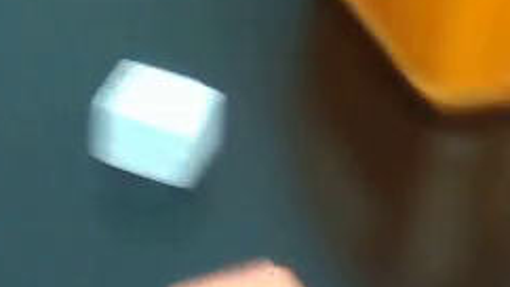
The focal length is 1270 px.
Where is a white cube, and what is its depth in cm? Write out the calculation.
Location: (154, 127)
Edge pixels: (139, 173), (172, 75)
Size in the image = sqrt((172 - 139)^2 + (173 - 75)^2) = 103 px
True size: about 4.2 cm
Depth = focal length * true size / size in the image = 1270 * 4.2 / 103 = 51.8 cm
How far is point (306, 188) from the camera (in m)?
0.508
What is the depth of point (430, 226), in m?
0.494
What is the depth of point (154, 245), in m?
0.472
